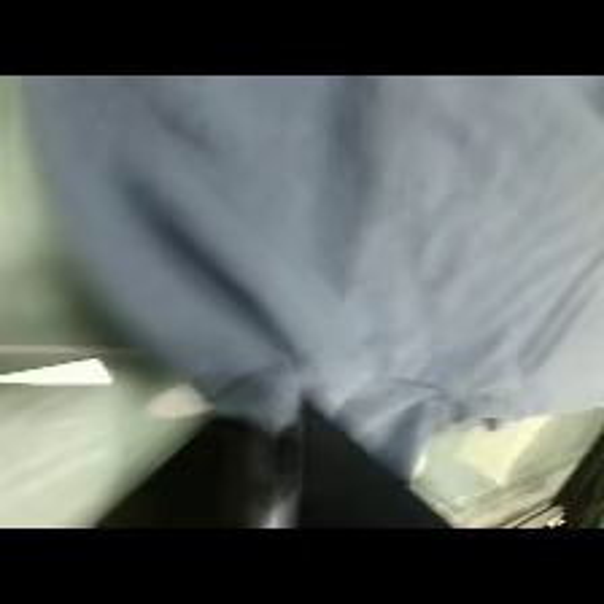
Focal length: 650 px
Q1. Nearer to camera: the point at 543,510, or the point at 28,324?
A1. the point at 28,324

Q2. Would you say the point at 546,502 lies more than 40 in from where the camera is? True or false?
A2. false

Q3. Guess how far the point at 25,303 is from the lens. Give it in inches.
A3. ~5.2 in

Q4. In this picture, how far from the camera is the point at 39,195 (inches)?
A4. ~4.7 in

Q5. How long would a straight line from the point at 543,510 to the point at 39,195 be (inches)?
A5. ~24.4 in

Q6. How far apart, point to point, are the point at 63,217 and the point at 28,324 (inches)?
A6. ~1.0 in

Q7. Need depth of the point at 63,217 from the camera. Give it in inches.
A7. ~4.8 in

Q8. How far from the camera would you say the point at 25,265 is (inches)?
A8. ~5.0 in

